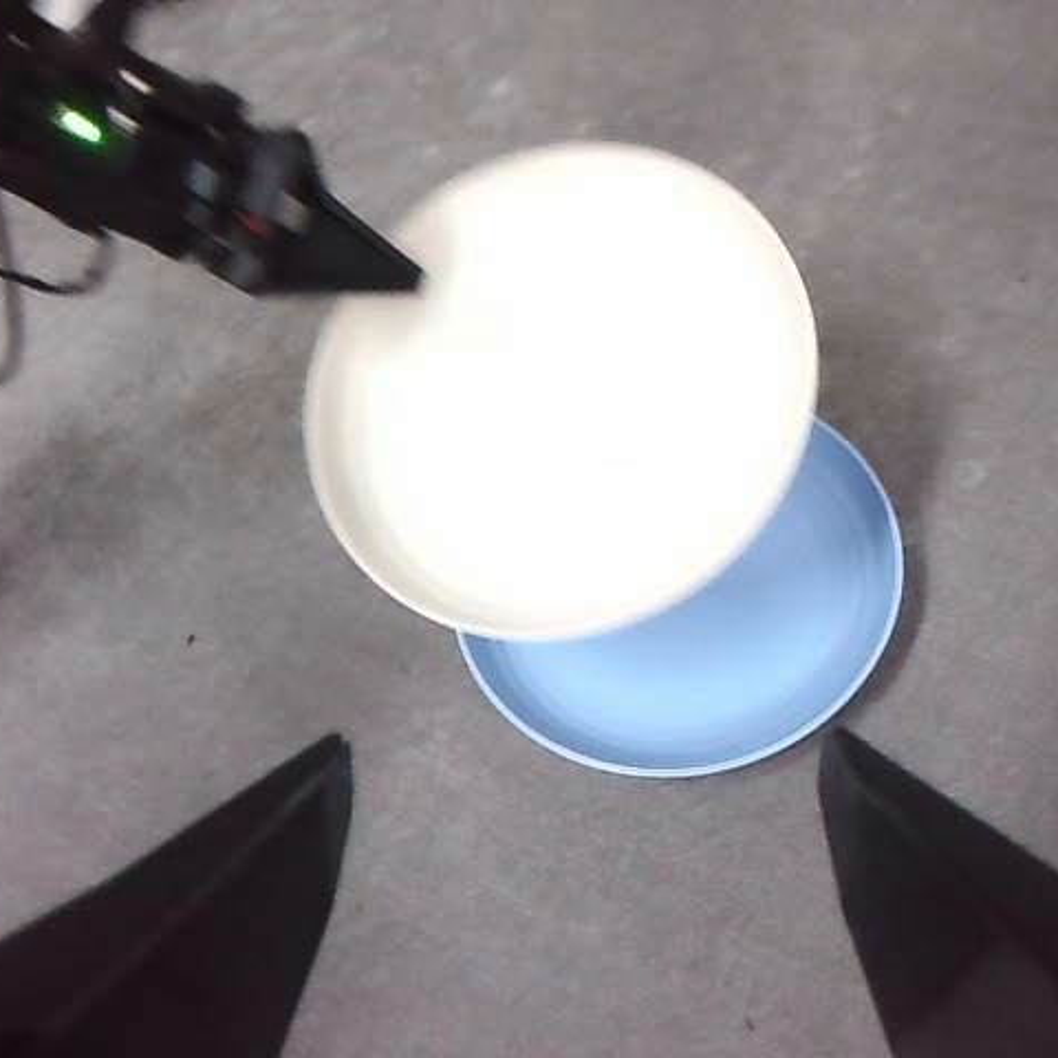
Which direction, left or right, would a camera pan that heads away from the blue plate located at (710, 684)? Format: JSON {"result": "left"}
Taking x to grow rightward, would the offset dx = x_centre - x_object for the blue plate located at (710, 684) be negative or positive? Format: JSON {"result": "negative"}
